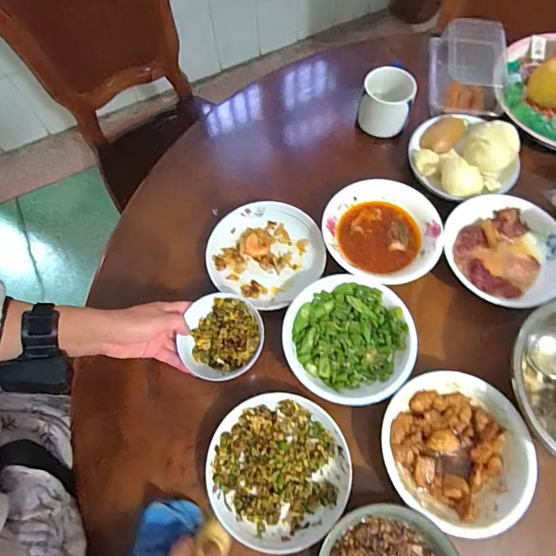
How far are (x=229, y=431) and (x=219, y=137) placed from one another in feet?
6.295

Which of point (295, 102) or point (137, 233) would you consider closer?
point (137, 233)

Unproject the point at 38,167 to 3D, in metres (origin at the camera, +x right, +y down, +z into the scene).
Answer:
(-0.983, -0.452, 1.650)

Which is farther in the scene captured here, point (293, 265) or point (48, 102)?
point (48, 102)

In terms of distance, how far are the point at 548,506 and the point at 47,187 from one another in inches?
71.30

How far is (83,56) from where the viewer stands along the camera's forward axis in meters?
0.990

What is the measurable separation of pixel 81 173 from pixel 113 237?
1.105 metres

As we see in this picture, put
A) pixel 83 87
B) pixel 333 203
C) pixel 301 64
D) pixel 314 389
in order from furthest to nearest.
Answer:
pixel 301 64, pixel 83 87, pixel 333 203, pixel 314 389

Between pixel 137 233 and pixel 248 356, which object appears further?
pixel 137 233

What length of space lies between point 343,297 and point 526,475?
30.5 cm

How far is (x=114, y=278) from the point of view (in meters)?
0.661

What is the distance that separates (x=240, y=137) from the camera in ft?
6.985

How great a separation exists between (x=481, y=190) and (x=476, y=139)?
8.7cm

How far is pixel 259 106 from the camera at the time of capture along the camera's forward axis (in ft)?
6.512

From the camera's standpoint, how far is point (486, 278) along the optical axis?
23.30 inches

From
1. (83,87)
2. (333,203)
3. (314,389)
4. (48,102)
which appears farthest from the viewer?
(48,102)

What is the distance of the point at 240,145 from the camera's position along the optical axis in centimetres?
215.7

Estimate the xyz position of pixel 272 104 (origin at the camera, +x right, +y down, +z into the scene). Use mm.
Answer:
(-28, -868, 2005)

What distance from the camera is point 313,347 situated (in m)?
0.554

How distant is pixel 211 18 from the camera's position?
170.1 cm

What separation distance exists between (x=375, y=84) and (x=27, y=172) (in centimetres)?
151.4

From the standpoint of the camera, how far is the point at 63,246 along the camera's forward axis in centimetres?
156.5

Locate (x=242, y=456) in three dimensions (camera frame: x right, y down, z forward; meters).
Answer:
(-0.047, 0.234, 0.527)
